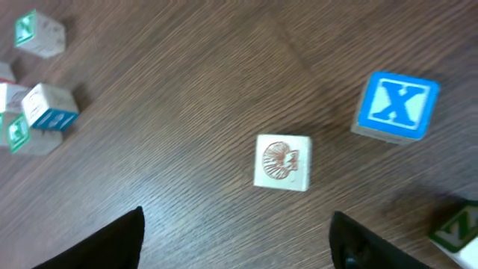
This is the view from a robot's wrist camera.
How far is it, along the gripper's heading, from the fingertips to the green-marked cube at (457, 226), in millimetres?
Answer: 18 millimetres along the approach axis.
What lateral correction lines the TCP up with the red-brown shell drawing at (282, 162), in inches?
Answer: Just about 1.0 inches to the right.
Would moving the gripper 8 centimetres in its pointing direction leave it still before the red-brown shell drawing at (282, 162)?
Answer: No.
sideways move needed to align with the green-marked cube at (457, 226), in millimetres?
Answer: 109 millimetres to the right.
